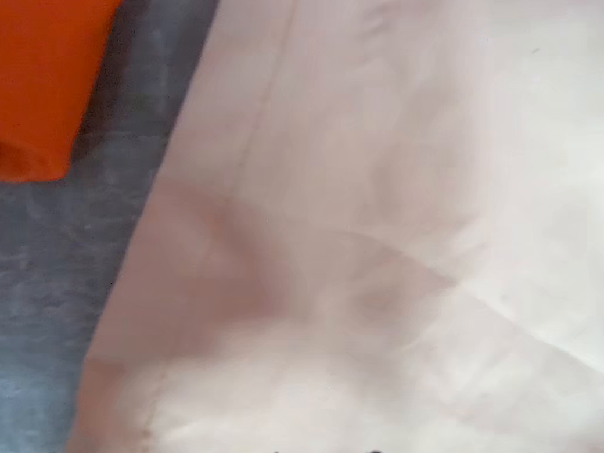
Prompt: How far away from the viewer does pixel <212, 73> sit?
A) 62 millimetres
B) 125 millimetres
Response: B) 125 millimetres

Prompt: depth of pixel <351, 103>
A) 132 millimetres
B) 256 millimetres
Response: A) 132 millimetres

Prompt: If I'm looking through this camera, how far away is pixel <341, 49>?
A) 283 millimetres
B) 611 millimetres
C) 61 millimetres
D) 131 millimetres
Response: D) 131 millimetres

Prompt: How far from pixel <252, 197> is pixel <351, 103>?
A) 44 millimetres
B) 68 millimetres
C) 28 millimetres
D) 106 millimetres
Response: A) 44 millimetres

Prompt: distance camera pixel <309, 133>
A) 242 millimetres
B) 131 millimetres
Response: B) 131 millimetres

Prompt: Find the depth of pixel <252, 197>.
A) 60 millimetres
B) 129 millimetres
Response: B) 129 millimetres

Prompt: Pixel <290, 246> is how far from the camera?
A) 130 millimetres
B) 863 millimetres
C) 245 millimetres
D) 460 millimetres
Response: A) 130 millimetres

Prompt: What's the length of the vector from pixel <244, 343> to pixel <212, 73>?
A) 80 millimetres
B) 171 millimetres
C) 17 millimetres
D) 37 millimetres
Response: A) 80 millimetres

